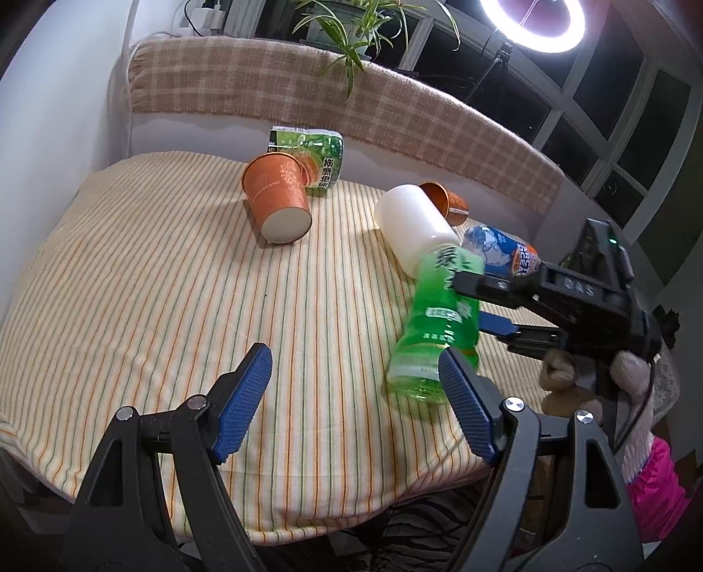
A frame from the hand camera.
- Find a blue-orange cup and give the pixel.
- <501, 255>
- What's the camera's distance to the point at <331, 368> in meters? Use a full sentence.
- The point at <331, 368> has a depth from the camera of 0.20m.
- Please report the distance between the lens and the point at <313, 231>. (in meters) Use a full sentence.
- The z-distance from the camera to the point at <313, 231> is 0.30m.
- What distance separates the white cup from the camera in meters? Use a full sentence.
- The z-distance from the camera to the white cup is 0.27m.
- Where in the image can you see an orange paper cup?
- <277, 203>
